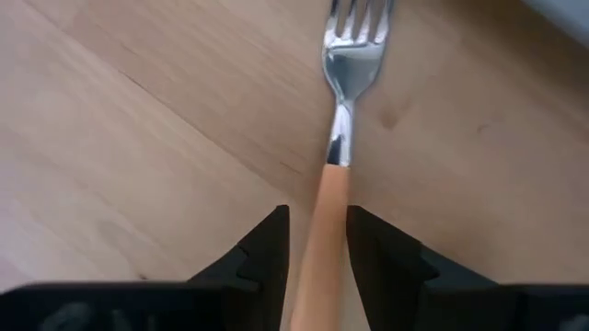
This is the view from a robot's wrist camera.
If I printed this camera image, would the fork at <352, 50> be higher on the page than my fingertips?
Yes.
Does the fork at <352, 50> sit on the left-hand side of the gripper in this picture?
No
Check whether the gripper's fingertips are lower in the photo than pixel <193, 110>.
Yes.
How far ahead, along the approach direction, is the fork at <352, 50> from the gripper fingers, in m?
The fork at <352, 50>: 0.027 m.
